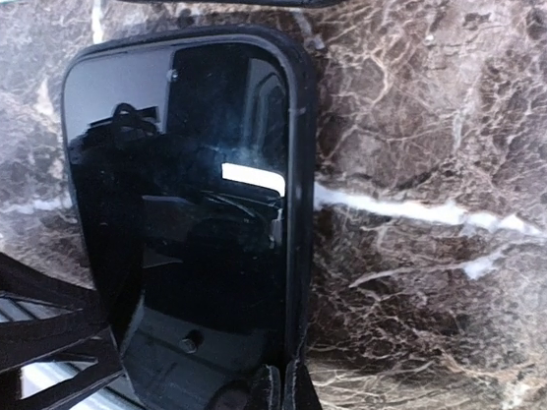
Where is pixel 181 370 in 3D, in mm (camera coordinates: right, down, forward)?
(-33, 59, 108)

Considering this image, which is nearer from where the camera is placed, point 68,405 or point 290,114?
point 290,114

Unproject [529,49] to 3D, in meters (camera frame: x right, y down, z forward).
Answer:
(0.060, -0.037, 0.057)

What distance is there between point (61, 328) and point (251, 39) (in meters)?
0.116

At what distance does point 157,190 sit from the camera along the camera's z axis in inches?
3.22

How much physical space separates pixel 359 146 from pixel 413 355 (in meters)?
0.070

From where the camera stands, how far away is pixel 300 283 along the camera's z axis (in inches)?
3.24

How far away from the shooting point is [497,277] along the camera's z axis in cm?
7.9

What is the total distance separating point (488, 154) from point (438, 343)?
0.197ft

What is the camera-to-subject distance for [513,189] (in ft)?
0.230

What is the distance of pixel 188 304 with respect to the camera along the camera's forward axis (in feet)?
0.305

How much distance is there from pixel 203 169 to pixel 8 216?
14.8 cm

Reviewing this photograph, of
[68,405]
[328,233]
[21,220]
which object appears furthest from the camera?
[21,220]

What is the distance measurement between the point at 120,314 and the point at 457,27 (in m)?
0.133

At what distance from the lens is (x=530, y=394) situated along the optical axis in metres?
0.087

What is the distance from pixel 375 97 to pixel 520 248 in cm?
5.7

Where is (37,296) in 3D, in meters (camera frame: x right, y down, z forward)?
(-0.099, 0.038, 0.115)

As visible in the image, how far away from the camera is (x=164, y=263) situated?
0.295ft

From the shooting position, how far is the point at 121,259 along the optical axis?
0.096 m

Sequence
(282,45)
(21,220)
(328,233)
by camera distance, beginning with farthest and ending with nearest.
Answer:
(21,220)
(328,233)
(282,45)

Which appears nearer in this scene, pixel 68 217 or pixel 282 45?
pixel 282 45

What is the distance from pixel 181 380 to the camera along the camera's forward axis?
111 millimetres
